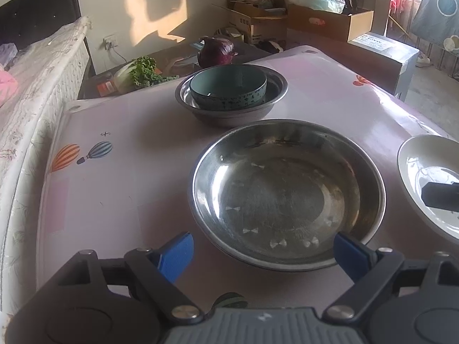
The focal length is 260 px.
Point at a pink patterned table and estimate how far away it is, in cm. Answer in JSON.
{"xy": [127, 163], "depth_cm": 33.0}
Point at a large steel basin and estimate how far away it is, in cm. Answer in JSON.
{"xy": [289, 191], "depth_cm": 29.5}
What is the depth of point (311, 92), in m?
0.47
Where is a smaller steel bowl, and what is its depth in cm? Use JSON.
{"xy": [233, 105], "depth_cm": 34.5}
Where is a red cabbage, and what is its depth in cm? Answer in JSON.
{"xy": [216, 50], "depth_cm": 60.5}
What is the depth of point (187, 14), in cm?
162.9
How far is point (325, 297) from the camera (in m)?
0.21
